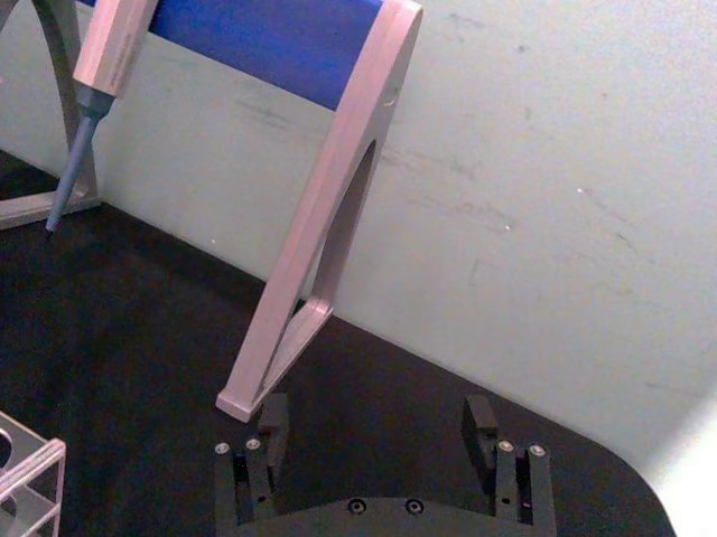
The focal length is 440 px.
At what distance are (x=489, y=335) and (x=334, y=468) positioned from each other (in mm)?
200

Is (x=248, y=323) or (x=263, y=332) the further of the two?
(x=248, y=323)

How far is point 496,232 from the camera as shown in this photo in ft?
1.26

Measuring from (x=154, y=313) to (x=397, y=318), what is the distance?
0.718 feet

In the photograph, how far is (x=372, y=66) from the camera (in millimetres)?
246

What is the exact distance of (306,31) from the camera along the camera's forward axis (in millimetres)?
257

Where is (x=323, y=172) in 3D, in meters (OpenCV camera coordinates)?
(-0.019, -0.057, 0.261)

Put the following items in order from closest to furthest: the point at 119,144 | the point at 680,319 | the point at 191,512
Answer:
the point at 191,512, the point at 680,319, the point at 119,144

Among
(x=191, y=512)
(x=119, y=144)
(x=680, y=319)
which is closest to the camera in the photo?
(x=191, y=512)

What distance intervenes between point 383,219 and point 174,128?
0.754 ft

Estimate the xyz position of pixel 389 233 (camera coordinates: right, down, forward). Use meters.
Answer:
(0.031, -0.033, 0.410)

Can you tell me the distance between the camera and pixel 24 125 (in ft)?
1.61

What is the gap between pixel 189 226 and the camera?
0.47 meters

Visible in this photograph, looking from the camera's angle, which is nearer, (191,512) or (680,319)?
(191,512)

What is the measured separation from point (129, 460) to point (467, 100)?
34.8 centimetres

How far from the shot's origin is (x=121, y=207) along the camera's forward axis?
1.591ft

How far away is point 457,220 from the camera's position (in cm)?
39.0

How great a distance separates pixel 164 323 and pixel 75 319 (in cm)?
6.1

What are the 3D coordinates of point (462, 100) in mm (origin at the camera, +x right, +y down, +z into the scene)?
(87, -138, 359)

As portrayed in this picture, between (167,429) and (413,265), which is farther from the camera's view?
(413,265)

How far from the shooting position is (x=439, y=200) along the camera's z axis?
1.275ft

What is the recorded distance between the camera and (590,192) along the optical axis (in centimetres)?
35.6

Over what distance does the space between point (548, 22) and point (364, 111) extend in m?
0.18
